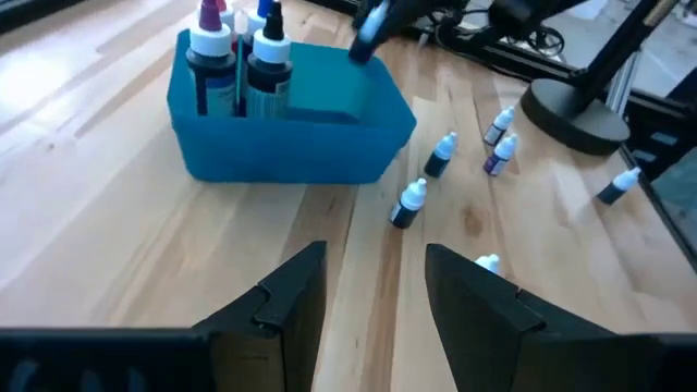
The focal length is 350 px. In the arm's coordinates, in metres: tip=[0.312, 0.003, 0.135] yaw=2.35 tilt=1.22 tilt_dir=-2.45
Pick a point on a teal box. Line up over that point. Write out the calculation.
Teal box: pixel (338, 141)
Going straight down, the gripper lands: below the picture
Error right in the picture ≈ -0.006 m
Error up in the picture ≈ 0.163 m
Picture right, in the arm's axes = (cos(yaw), sin(yaw)) = (cos(2.35), sin(2.35)) = (-0.703, 0.711)
Picture up, in the arm's axes = (-sin(yaw), cos(yaw)) = (-0.711, -0.703)
Move = error right × picture right + error up × picture up = -0.006 × (-0.703, 0.711) + 0.163 × (-0.711, -0.703) = (-0.112, -0.119) m
Goal = tip + move = (0.312, 0.003) + (-0.112, -0.119) = (0.200, -0.116) m
Distance to move = √((-0.112)² + (-0.119)²) = 0.163 m
Already lined up (within 0.02 m)? 0.163 ≥ 0.02, so no
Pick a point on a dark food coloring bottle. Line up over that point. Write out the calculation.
Dark food coloring bottle: pixel (410, 203)
Going straight down, the gripper lands: below the picture
Error right in the picture ≈ 0.058 m
Error up in the picture ≈ 0.137 m
Picture right, in the arm's axes = (cos(yaw), sin(yaw)) = (cos(2.35), sin(2.35)) = (-0.703, 0.711)
Picture up, in the arm's axes = (-sin(yaw), cos(yaw)) = (-0.711, -0.703)
Move = error right × picture right + error up × picture up = 0.058 × (-0.703, 0.711) + 0.137 × (-0.711, -0.703) = (-0.138, -0.055) m
Goal = tip + move = (0.312, 0.003) + (-0.138, -0.055) = (0.174, -0.052) m
Distance to move = √((-0.138)² + (-0.055)²) = 0.149 m
Already lined up (within 0.02 m)? 0.149 ≥ 0.02, so no
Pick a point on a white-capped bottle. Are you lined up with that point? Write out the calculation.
White-capped bottle: pixel (502, 123)
Going straight down, the gripper lands: below the picture
Error right in the picture ≈ 0.186 m
Error up in the picture ≈ 0.296 m
Picture right, in the arm's axes = (cos(yaw), sin(yaw)) = (cos(2.35), sin(2.35)) = (-0.703, 0.711)
Picture up, in the arm's axes = (-sin(yaw), cos(yaw)) = (-0.711, -0.703)
Move = error right × picture right + error up × picture up = 0.186 × (-0.703, 0.711) + 0.296 × (-0.711, -0.703) = (-0.341, -0.076) m
Goal = tip + move = (0.312, 0.003) + (-0.341, -0.076) = (-0.029, -0.073) m
Distance to move = √((-0.341)² + (-0.076)²) = 0.349 m
Lined up (within 0.02 m)? 0.349 ≥ 0.02, so no
